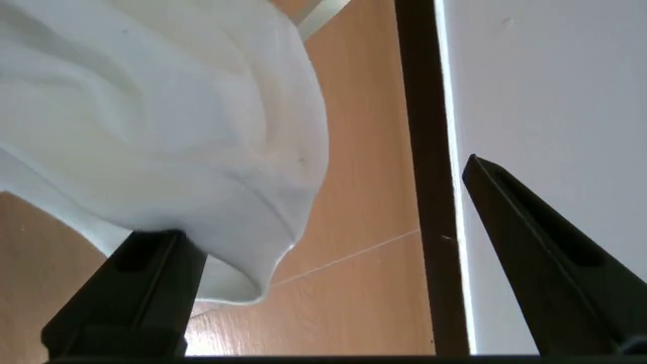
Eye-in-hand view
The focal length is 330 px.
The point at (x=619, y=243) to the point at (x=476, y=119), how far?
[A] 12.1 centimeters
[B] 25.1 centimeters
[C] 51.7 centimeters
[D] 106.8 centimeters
B
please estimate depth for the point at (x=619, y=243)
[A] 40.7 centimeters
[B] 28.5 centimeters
A
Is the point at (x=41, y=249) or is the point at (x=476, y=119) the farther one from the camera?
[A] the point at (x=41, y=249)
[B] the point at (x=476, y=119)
B
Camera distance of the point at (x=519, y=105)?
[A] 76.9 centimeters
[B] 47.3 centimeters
B
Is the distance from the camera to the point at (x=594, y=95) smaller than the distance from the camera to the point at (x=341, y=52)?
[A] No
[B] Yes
B
